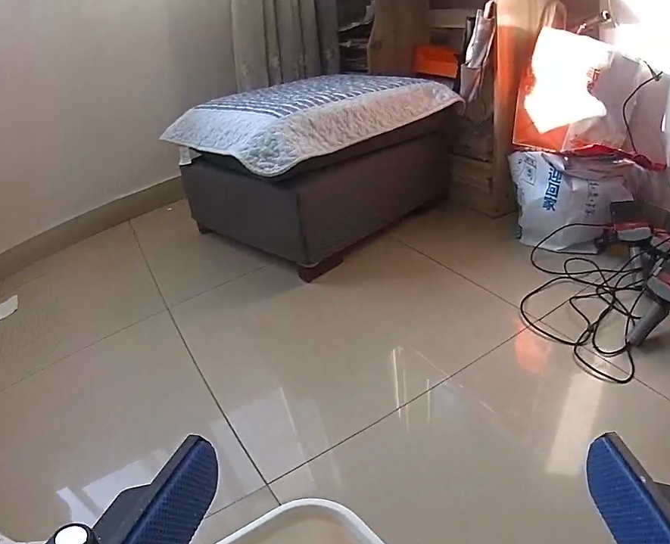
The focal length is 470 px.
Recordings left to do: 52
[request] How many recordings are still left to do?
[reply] There are 52 recordings left to do.
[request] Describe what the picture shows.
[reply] A dark ottoman with a patterned cover sits on a shiny tiled floor, with bags and a tangle of black cable to the right and two blue gripper fingers in the foreground.
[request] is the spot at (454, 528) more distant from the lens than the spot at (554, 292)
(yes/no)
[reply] no
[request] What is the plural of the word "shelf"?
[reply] Shelves
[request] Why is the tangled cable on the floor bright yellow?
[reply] The tangled cable is not yellow; it is black.
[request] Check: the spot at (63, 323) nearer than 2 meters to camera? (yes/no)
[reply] yes
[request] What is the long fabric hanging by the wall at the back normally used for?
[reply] It is a curtain, normally used to cover a window or block out light.
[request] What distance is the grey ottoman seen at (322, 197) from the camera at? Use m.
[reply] about 0.988 meters
